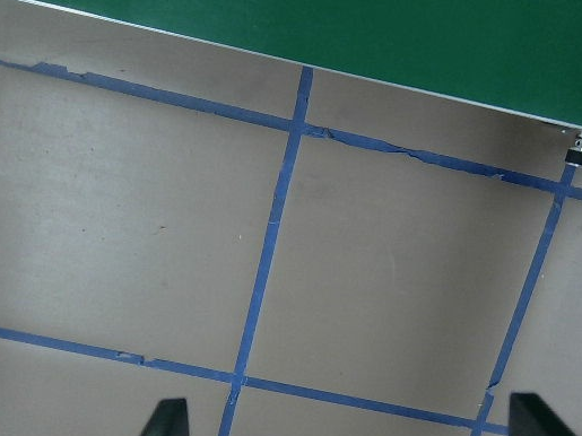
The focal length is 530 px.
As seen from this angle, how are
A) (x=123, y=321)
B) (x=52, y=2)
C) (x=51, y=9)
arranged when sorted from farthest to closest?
(x=123, y=321) → (x=51, y=9) → (x=52, y=2)

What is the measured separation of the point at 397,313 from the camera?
1.574 ft

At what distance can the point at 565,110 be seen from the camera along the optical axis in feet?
1.186

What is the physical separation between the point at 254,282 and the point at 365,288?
0.328 ft

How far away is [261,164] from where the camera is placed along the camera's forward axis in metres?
0.447

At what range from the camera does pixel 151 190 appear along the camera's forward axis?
453 mm

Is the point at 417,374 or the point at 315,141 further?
the point at 417,374

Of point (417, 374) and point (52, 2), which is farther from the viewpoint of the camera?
point (417, 374)

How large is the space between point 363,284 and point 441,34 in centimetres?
22.3

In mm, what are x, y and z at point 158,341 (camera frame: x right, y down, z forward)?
(-121, 114, 487)

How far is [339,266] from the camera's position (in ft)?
1.538

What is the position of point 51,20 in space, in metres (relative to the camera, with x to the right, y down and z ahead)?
(-0.189, -0.156, 0.420)

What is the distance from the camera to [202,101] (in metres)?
0.435

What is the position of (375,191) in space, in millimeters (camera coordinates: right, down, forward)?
(73, -23, 452)

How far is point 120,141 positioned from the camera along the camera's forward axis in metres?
0.443

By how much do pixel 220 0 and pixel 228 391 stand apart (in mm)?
343

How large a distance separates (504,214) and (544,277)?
0.239 ft

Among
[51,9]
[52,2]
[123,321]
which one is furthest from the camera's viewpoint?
[123,321]

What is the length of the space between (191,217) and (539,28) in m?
0.305

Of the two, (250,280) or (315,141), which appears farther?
(250,280)

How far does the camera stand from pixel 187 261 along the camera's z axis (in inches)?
18.43

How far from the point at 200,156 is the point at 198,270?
10.2 centimetres

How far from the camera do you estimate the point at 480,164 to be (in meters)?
0.446
